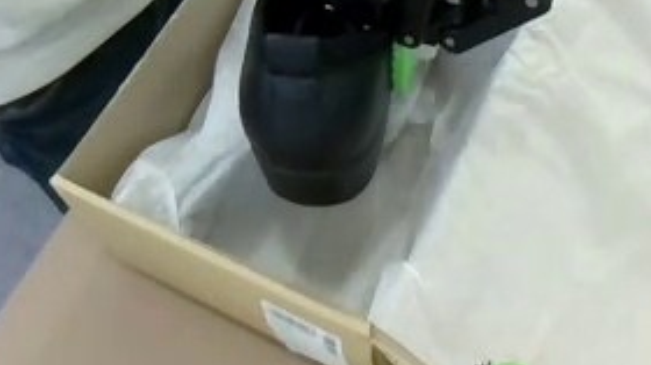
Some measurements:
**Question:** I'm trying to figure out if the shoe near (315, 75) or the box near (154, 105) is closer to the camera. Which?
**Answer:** shoe

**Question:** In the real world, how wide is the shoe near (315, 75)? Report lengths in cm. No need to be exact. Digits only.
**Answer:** 7

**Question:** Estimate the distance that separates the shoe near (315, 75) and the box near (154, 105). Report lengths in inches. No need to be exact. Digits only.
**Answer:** 9

